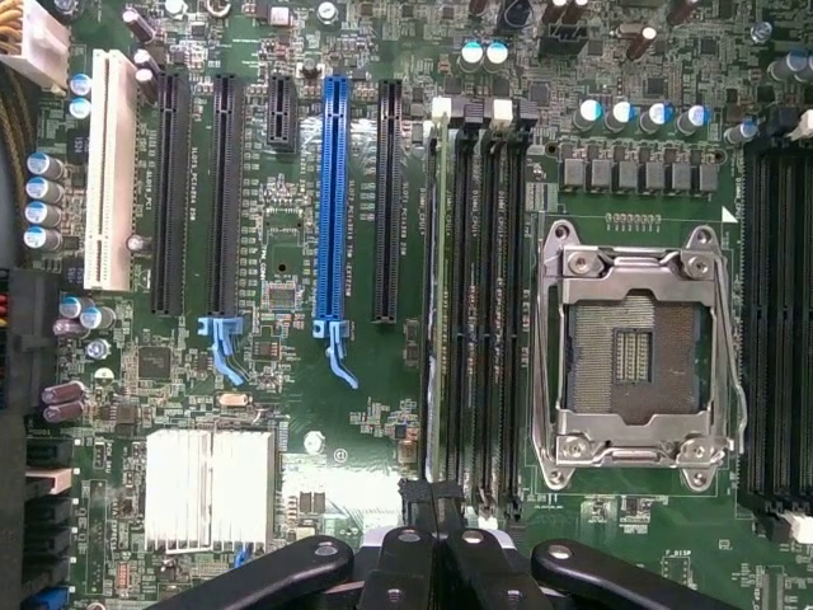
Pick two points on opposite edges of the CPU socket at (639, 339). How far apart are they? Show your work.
True size ≈ 8.3 cm
Endpoints: (637, 466), (641, 248)
Size in the image = √((641 − 637)² + (466 − 248)²) = 218 px
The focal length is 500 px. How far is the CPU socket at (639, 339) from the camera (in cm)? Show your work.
Distance = focal length × true size ÷ size in the image = 500 × 8.3 ÷ 218 = 19.0 cm
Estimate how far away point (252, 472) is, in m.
0.182
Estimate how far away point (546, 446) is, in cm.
19.1
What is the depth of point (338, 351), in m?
0.181
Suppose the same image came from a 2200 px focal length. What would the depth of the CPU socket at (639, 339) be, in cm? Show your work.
Distance = focal length × true size ÷ size in the image = 2200 × 8.3 ÷ 218 = 83.8 cm
